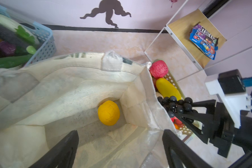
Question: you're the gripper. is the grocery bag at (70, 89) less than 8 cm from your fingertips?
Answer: No

